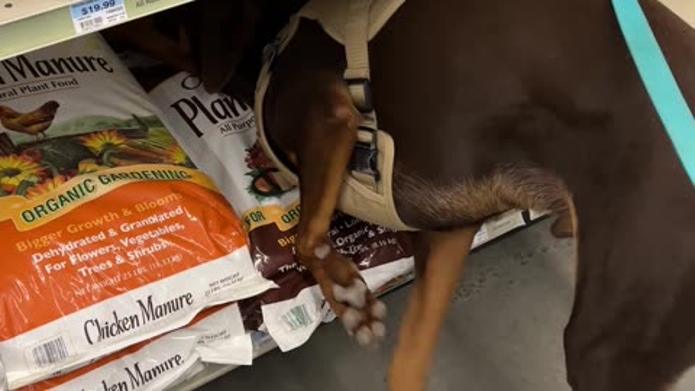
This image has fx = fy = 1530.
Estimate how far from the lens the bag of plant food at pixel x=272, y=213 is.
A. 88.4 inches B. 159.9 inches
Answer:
A.
